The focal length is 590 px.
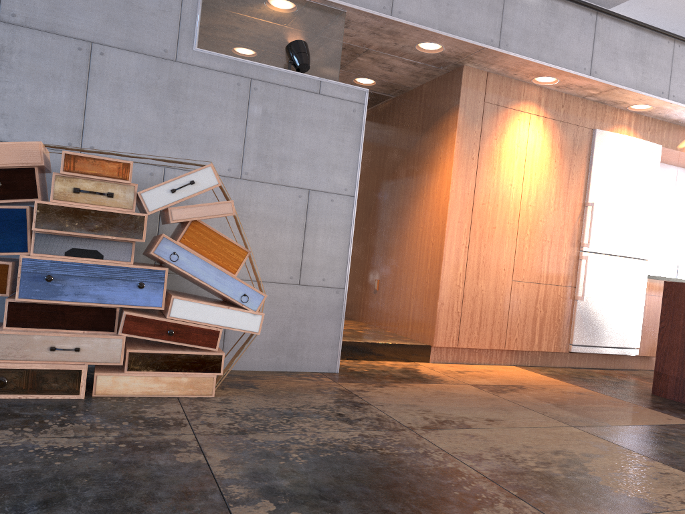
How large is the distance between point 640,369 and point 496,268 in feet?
7.52

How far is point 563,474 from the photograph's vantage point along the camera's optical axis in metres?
2.63

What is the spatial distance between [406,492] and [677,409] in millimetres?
3126

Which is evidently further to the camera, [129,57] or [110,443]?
[129,57]

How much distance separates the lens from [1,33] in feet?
11.4

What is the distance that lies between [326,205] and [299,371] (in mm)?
1234

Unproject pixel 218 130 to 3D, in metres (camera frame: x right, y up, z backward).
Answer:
(-1.01, 0.94, -4.02)

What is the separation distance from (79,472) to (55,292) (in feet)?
4.08

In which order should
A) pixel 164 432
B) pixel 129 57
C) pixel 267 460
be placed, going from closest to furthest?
pixel 267 460
pixel 164 432
pixel 129 57

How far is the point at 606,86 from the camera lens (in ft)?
18.1

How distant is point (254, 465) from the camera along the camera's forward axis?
7.67 ft

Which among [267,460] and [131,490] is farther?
[267,460]

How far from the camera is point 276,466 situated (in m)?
2.35

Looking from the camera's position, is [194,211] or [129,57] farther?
[129,57]

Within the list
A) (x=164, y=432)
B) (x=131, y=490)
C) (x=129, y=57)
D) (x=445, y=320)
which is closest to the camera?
(x=131, y=490)

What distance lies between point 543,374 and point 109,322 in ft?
12.6

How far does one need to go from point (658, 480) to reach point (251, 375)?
2510mm

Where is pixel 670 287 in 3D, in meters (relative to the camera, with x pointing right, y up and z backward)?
(2.52, -0.15, -4.93)

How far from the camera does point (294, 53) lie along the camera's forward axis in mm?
4228

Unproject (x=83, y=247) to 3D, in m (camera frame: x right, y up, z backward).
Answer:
(-1.48, 0.11, -3.10)

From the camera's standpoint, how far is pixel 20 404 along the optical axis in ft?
9.23

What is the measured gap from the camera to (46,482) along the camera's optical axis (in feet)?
6.49

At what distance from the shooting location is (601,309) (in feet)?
20.0
